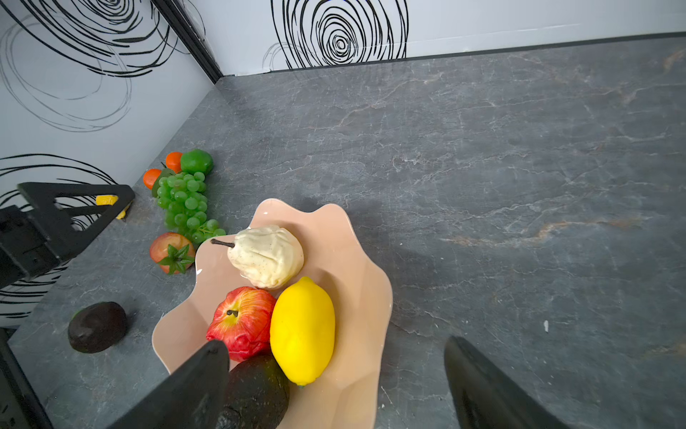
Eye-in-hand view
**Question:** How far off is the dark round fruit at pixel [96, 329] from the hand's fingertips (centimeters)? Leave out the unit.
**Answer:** 40.4

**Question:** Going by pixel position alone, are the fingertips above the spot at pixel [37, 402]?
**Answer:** Yes.

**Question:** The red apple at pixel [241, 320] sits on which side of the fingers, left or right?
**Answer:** left

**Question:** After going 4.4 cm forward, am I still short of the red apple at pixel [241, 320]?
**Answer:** Yes.

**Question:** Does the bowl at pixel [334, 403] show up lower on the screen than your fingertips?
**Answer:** Yes.

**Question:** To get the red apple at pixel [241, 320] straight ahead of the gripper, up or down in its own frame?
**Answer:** down

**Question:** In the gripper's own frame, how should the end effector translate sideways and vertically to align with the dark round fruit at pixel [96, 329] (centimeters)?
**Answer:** left by 31.8, down by 18.9

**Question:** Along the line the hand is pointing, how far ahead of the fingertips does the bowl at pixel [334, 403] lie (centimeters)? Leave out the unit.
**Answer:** 5.4

